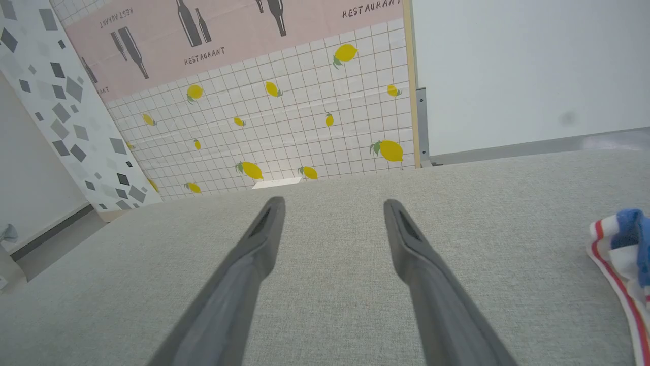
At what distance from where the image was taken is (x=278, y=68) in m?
0.859

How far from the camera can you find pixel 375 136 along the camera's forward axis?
0.909m

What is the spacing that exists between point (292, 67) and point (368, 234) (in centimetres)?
72.8

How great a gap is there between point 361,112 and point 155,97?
0.819 meters

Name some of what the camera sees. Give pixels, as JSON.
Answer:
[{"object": "garment", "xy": [622, 254]}]

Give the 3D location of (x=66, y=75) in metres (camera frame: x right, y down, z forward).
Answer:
(-1.102, -0.449, 1.012)

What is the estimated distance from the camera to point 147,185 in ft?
4.060

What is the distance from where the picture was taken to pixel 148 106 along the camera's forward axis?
1015 mm

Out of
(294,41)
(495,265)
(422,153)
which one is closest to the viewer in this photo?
(495,265)

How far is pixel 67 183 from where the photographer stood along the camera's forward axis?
1.495m

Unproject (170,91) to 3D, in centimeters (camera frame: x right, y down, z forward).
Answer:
(-60.3, -35.2, 96.6)

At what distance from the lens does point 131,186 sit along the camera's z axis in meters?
1.262

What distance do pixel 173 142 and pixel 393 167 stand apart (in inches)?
36.57

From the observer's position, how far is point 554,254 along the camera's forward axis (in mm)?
215

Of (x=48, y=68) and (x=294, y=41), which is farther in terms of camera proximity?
(x=48, y=68)

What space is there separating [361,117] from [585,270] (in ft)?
2.478

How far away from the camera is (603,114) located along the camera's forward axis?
2.782ft

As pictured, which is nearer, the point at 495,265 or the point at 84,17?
the point at 495,265
